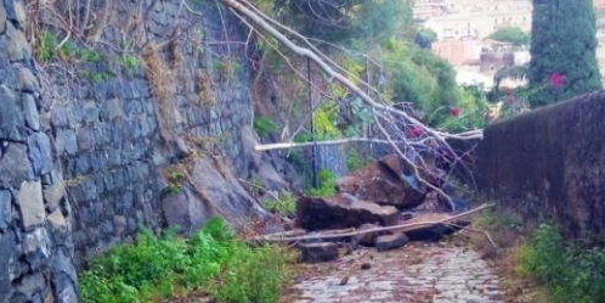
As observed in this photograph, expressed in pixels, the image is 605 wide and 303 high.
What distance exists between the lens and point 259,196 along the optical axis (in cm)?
1206

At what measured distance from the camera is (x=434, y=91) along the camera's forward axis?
82.6 ft

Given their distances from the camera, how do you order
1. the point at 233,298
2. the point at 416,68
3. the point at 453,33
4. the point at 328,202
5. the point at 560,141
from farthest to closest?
the point at 453,33 → the point at 416,68 → the point at 328,202 → the point at 560,141 → the point at 233,298

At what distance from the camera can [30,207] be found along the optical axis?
448 cm

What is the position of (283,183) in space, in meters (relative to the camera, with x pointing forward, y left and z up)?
(13.64, 0.34, -0.57)

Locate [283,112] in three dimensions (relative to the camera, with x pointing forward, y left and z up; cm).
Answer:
(1554, 39, 81)

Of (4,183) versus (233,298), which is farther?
(233,298)

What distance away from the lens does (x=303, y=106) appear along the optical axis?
16023mm

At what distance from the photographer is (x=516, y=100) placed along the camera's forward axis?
60.2 ft

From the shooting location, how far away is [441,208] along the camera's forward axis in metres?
13.4

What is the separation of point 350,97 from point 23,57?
415 inches

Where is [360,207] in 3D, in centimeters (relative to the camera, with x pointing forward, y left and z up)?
(1084, -84, -81)

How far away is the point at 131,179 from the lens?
778 cm

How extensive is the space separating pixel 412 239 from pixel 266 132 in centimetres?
448

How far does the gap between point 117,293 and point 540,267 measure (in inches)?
145

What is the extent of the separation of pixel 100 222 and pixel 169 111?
2.61 metres

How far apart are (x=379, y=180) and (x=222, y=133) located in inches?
146

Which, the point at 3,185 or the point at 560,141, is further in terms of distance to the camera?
the point at 560,141

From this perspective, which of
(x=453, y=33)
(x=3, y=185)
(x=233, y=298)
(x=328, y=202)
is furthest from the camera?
(x=453, y=33)

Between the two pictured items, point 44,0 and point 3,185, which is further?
point 44,0

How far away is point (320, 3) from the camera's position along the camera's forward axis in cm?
1339

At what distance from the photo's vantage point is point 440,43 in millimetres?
38661

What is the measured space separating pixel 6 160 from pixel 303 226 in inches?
256
